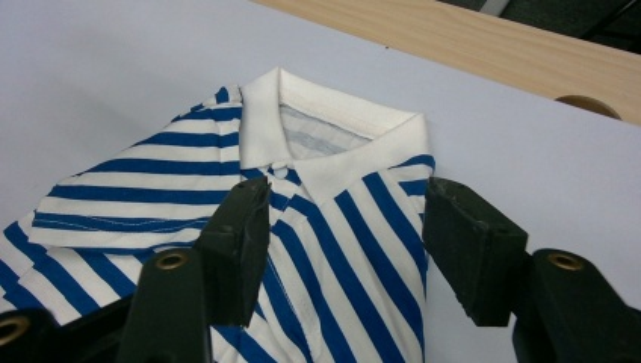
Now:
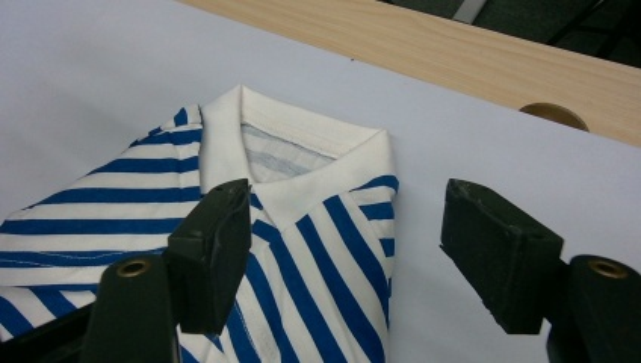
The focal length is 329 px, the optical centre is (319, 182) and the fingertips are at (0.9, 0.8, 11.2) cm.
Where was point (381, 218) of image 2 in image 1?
[420, 194]
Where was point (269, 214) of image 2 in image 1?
[307, 189]
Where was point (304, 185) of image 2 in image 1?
[342, 163]
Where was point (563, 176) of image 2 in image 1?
[598, 162]
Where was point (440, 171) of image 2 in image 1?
[475, 154]
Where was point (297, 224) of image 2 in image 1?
[335, 199]
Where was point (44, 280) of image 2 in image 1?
[91, 243]
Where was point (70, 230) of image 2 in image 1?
[116, 197]
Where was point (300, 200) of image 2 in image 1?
[338, 176]
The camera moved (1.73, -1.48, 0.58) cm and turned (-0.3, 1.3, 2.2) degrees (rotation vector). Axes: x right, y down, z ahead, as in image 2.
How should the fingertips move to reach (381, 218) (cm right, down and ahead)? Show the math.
Same point in image 1: (420, 194)
Lens distortion: small
Corrected for the turn = (420, 194) rotated by (0.3, -1.3, -2.2) degrees = (412, 188)
Shift in x = 412 - 381 = 31 px
Pixels from centre = 412 - 319 = 93 px
Depth = (focal length * move right - pixels from centre * move ahead) / shift = (329 * 1.73 - 93 * 0.58) / 31 = (569.17 - 53.94) / 31 = 515.23 / 31 = 16.6 cm
Right of the camera = (x - centre x) * depth / focal length = (381 - 319) * 16.6 / 329 = 3.1 cm
Down from the camera = (y - centre y) * depth / focal length = (218 - 182) * 16.6 / 329 = 1.8 cm
Offset = (right, down, depth) - fingertips = (3.1, 1.8, 16.6) - (0.9, 0.8, 11.2) = (2.2, 1.0, 5.4) cm
If I closed now, would that point be between the fingertips? no
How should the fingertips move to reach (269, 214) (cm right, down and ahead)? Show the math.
Same point in image 1: (307, 189)
Lens distortion: small
Corrected for the turn = (307, 189) rotated by (0.3, -1.3, -2.2) degrees = (300, 188)
Shift in x = 300 - 269 = 31 px
Pixels from centre = 300 - 319 = -19 px
Depth = (focal length * move right - pixels from centre * move ahead) / shift = (329 * 1.73 - (-19) * 0.58) / 31 = (569.17 - (-11.02)) / 31 = 580.19 / 31 = 18.7 cm
Right of the camera = (x - centre x) * depth / focal length = (269 - 319) * 18.7 / 329 = -2.8 cm
Down from the camera = (y - centre y) * depth / focal length = (214 - 182) * 18.7 / 329 = 1.8 cm
Offset = (right, down, depth) - fingertips = (-2.8, 1.8, 18.7) - (0.9, 0.8, 11.2) = (-3.7, 1.0, 7.5) cm
If I closed now, would that point be between the fingertips? no
